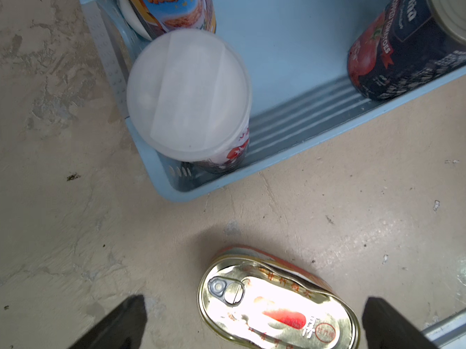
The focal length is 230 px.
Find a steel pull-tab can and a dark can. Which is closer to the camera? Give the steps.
Steel pull-tab can: at (269, 306), depth ~ 19.9 cm
Dark can: at (449, 15), depth ~ 14.3 cm
Comparison: 14.3 < 19.9
Closer to the camera: dark can
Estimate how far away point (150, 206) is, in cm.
23.6
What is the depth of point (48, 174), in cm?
23.1
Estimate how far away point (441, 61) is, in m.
0.163
